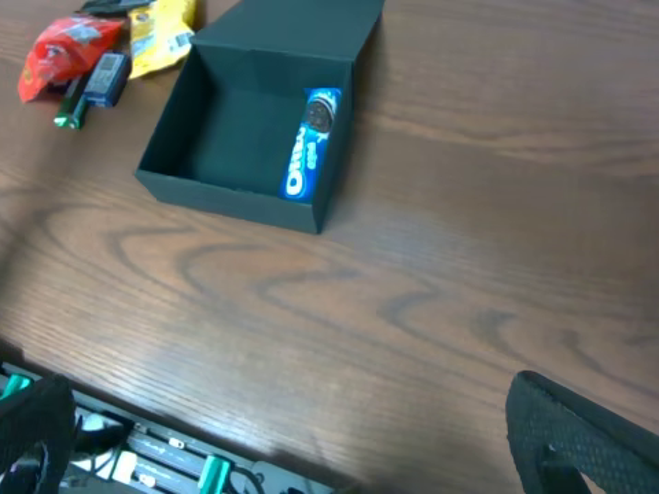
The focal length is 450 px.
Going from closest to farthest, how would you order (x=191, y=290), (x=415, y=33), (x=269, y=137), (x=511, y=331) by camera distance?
(x=511, y=331), (x=191, y=290), (x=269, y=137), (x=415, y=33)

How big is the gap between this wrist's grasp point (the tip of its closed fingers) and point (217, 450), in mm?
370

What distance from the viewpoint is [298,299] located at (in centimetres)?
47.8

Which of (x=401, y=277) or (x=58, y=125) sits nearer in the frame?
(x=401, y=277)

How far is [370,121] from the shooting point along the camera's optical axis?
1.809 ft

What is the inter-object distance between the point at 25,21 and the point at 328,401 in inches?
28.90

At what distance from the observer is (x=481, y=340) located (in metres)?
0.46

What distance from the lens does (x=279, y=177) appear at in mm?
530

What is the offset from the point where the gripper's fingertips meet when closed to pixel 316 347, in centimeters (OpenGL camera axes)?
(-0.4, -6.9, -36.5)

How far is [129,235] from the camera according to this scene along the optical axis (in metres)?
0.52

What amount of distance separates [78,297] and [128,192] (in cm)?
14.0

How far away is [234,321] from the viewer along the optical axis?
1.552ft

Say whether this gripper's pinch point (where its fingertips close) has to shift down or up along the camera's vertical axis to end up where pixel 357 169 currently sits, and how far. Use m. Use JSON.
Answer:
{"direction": "up", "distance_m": 0.125}

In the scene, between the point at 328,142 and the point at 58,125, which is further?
the point at 58,125

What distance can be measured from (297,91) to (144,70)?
0.708 feet

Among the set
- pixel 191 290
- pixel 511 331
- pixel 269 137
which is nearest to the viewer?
pixel 511 331

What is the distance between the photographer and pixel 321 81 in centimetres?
52.4

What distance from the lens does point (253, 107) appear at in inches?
22.40

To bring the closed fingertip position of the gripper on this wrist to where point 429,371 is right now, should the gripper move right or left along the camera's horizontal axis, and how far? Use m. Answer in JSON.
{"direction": "right", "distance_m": 0.106}

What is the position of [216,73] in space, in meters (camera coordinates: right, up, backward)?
(-0.144, 0.220, -0.549)

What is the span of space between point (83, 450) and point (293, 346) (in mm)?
214

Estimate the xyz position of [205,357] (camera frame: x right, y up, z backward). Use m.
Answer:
(-0.132, -0.117, -0.461)

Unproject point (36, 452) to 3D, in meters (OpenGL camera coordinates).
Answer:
(-0.055, -0.039, -0.079)

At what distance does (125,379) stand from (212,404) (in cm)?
10.1

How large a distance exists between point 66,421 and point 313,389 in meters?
0.37

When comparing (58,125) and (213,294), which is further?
(58,125)

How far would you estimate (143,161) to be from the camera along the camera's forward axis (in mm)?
469
